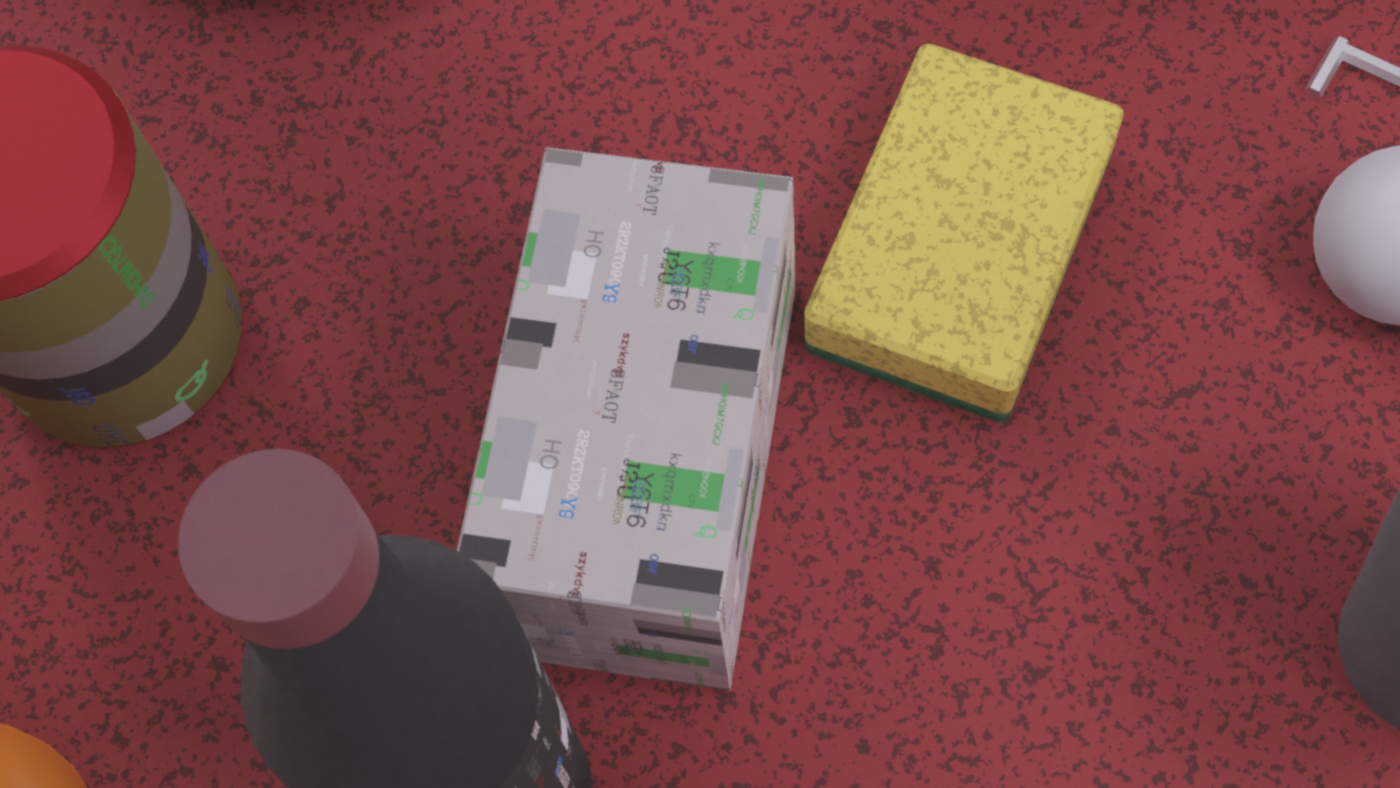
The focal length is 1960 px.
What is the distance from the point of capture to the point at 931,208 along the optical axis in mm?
567

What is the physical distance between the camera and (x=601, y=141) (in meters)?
0.612

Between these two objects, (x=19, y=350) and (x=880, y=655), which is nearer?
(x=19, y=350)

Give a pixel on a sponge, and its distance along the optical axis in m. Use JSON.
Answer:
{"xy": [962, 232], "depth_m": 0.564}

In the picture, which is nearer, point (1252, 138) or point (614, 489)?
point (614, 489)

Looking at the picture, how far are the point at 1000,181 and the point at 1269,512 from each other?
0.399ft

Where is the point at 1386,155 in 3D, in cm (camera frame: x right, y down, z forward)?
(19.2, -6.7, 54.8)

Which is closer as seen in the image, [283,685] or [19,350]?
[283,685]

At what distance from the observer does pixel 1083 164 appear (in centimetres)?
57.0

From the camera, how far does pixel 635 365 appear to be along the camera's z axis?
0.504 m

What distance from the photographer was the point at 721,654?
50.7 cm

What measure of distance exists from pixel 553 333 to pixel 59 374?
0.136m

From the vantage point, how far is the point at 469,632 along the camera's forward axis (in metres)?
0.389

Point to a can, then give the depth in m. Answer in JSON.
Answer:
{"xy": [100, 266], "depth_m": 0.494}

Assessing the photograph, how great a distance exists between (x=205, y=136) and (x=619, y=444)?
207 millimetres

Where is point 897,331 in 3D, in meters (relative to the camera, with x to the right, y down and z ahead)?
(0.056, -0.018, 0.553)

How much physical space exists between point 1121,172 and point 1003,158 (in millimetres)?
48

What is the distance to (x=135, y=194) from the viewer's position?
49.7 centimetres

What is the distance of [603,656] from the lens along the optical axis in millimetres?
531
